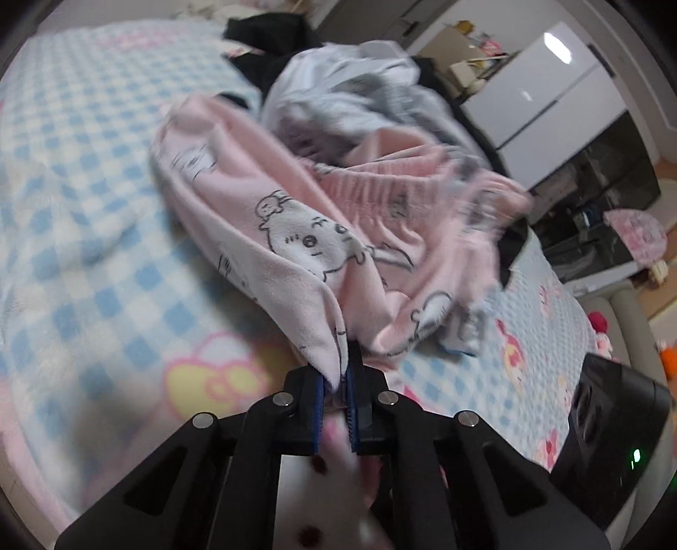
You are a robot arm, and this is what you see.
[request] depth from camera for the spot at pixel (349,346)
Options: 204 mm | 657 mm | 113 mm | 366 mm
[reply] 113 mm
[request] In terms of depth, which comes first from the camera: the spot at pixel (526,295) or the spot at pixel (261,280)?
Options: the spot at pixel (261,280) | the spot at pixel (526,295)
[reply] the spot at pixel (261,280)
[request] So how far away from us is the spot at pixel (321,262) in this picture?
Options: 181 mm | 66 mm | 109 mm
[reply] 109 mm
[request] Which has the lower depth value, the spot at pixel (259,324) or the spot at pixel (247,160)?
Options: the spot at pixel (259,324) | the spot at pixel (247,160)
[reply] the spot at pixel (247,160)
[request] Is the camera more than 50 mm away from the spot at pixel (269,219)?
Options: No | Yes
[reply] Yes
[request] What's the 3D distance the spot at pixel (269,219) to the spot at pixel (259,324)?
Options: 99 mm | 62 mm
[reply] 62 mm
